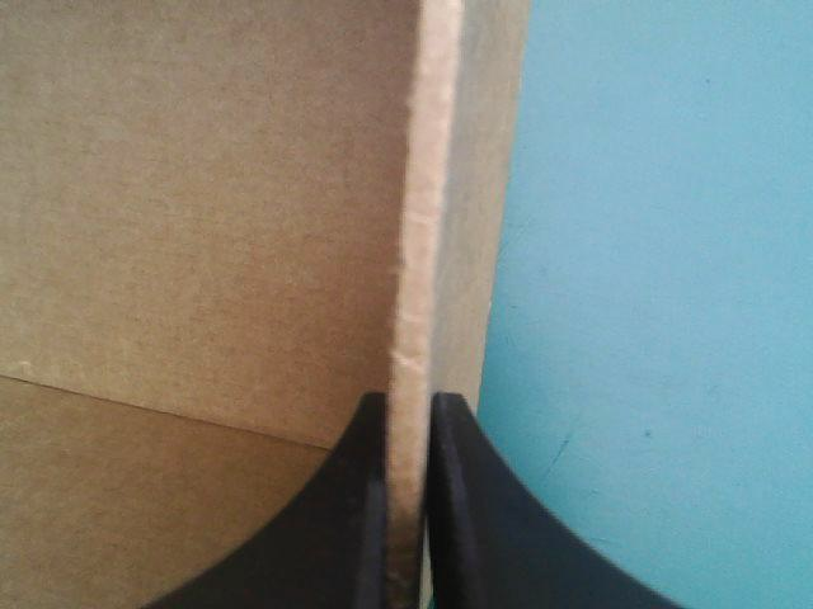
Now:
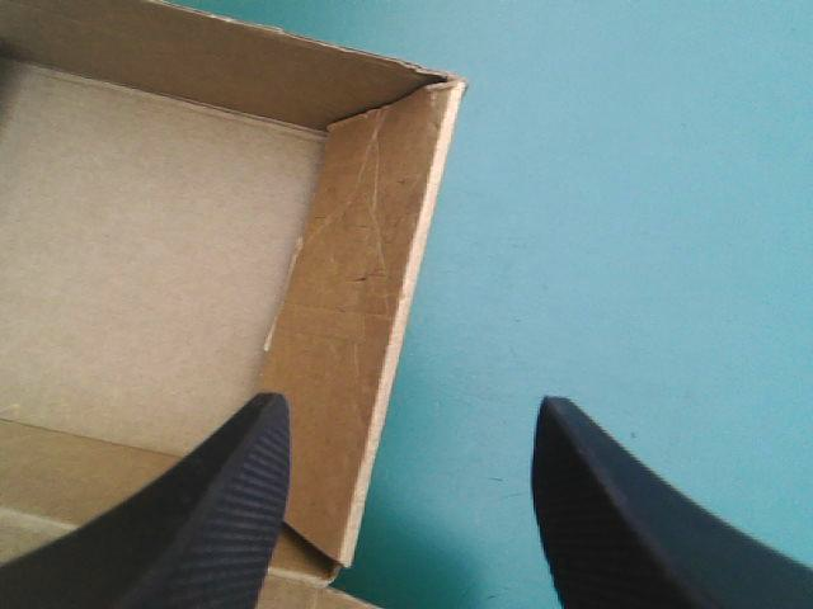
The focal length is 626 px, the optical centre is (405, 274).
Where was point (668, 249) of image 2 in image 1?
[705, 227]
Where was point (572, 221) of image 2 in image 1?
[591, 196]
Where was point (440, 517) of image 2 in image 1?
hidden
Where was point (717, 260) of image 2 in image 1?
[765, 240]
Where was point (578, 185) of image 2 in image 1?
[600, 156]
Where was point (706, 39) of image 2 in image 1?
out of view
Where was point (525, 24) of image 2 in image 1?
out of view
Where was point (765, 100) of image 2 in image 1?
out of view
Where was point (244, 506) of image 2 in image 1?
on the gripper
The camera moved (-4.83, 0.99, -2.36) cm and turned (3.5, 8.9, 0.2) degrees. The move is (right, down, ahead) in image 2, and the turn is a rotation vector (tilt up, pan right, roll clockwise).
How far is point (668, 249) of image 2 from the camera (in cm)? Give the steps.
Same point in image 1: (705, 227)
Lens distortion: small
With the camera's turn undone = (705, 227) rotated by (-3.5, -8.9, -0.2) degrees = (592, 266)
Parallax in x = 592 - 668 = -76 px
Pixels from centre = 592 - 405 = 187 px
Depth = (focal length * move right - pixels from centre * move ahead) / parallax = (626 * (-4.83) - 187 * (-2.36)) / (-76) = (-3023.58 - (-441.32)) / (-76) = -2582.26 / (-76) = 34.0 cm
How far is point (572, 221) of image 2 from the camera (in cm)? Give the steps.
Same point in image 1: (591, 196)
Lens distortion: small
With the camera's turn undone = (591, 196) rotated by (-3.5, -8.9, -0.2) degrees = (488, 236)
Parallax in x = 488 - 572 = -84 px
Pixels from centre = 488 - 405 = 83 px
Depth = (focal length * move right - pixels from centre * move ahead) / parallax = (626 * (-4.83) - 83 * (-2.36)) / (-84) = (-3023.58 - (-195.88)) / (-84) = -2827.7 / (-84) = 33.7 cm
